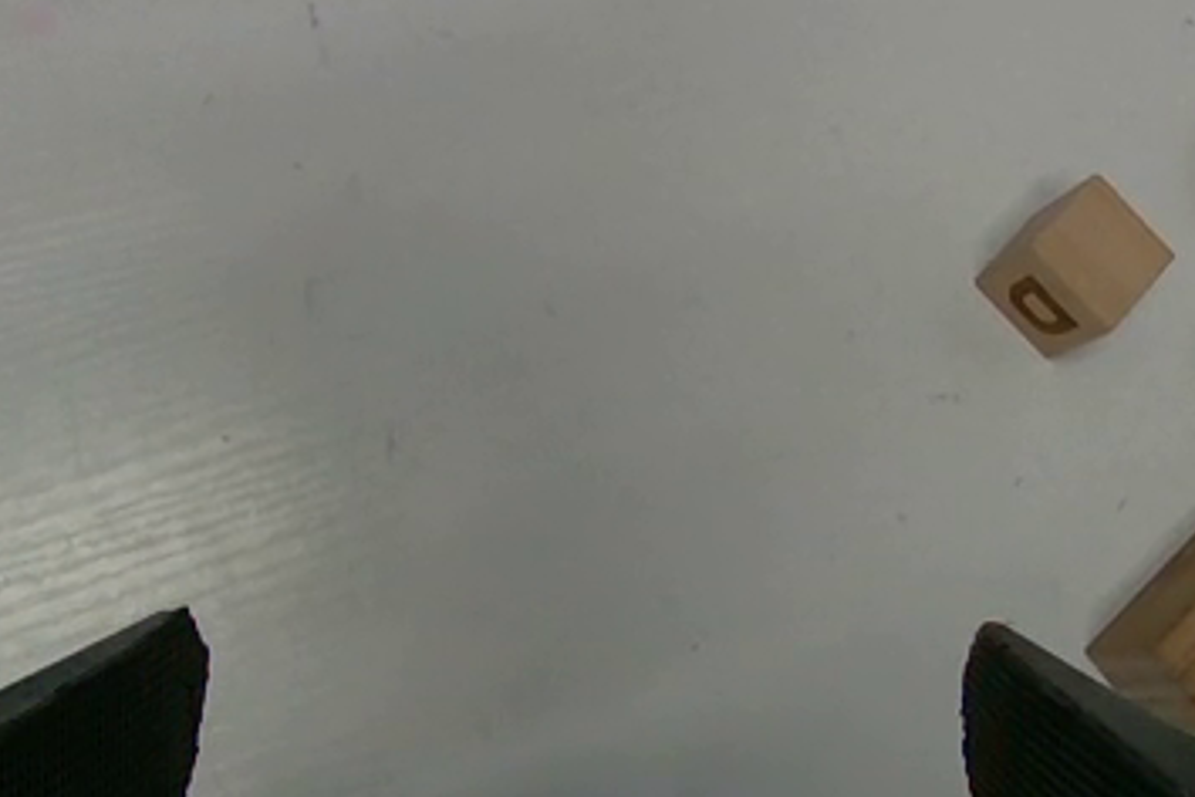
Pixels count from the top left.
Quick check: width of the tan cube at 1078,268? A rough figure will do. 40 millimetres
Please tell me the depth of the tan cube at 1078,268 as seen from the camera. A rough figure will do. 326 millimetres
